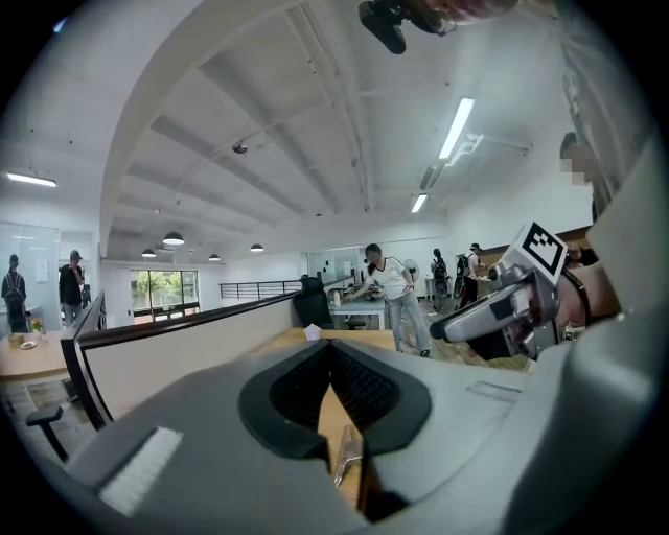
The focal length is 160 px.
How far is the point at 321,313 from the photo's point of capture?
1555 mm

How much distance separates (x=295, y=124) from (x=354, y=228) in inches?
149.71

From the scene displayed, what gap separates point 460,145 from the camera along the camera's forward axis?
155.9 cm

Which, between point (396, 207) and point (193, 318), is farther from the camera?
point (396, 207)

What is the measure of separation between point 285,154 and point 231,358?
3243mm

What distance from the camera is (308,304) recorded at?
1.464 meters

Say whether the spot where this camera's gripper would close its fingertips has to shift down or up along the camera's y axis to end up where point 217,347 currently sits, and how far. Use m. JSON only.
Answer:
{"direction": "down", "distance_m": 0.352}

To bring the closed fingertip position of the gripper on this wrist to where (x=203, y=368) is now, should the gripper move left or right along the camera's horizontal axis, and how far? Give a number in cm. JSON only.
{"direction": "left", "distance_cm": 58.7}

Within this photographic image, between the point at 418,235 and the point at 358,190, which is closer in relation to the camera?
the point at 358,190

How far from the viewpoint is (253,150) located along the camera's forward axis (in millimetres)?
2601

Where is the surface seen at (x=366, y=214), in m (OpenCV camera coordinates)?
(1.249, -1.804, 5.415)

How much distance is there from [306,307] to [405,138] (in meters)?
3.251

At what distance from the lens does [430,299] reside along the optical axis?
484.4 cm

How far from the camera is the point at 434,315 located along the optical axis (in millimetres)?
3496

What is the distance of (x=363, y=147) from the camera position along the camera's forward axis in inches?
101.57

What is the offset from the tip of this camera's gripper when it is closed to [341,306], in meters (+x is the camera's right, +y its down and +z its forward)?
(0.117, 0.470, 1.834)

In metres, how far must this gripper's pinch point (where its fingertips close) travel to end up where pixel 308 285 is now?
1.407

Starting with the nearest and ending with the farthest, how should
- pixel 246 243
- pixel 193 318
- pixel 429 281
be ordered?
1. pixel 193 318
2. pixel 429 281
3. pixel 246 243

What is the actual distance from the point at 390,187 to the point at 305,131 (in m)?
2.779

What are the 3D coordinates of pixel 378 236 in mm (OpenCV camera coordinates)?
(1651, -992, 5304)

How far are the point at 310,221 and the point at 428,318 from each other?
4828mm

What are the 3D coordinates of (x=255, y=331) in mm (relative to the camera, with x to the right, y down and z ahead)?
(-474, 418, 893)

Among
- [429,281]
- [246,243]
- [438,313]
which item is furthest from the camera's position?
[246,243]

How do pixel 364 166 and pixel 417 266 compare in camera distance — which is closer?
pixel 364 166

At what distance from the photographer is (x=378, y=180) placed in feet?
12.184

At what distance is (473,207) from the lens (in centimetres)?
337.5

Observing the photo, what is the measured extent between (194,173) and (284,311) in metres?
3.907
